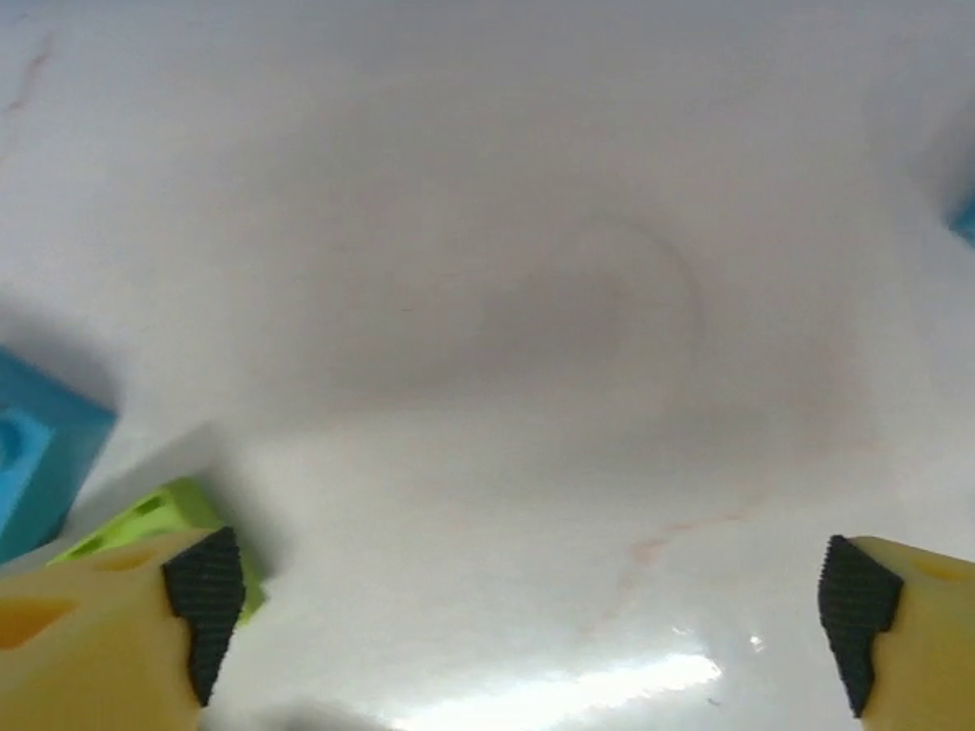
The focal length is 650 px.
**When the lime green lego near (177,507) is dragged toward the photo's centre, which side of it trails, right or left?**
left

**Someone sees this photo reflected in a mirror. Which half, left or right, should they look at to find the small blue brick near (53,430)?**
right

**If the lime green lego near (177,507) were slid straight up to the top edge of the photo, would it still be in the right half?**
no

